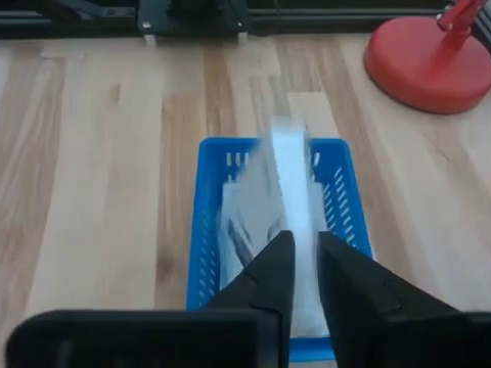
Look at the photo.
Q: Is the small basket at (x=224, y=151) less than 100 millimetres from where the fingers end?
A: No
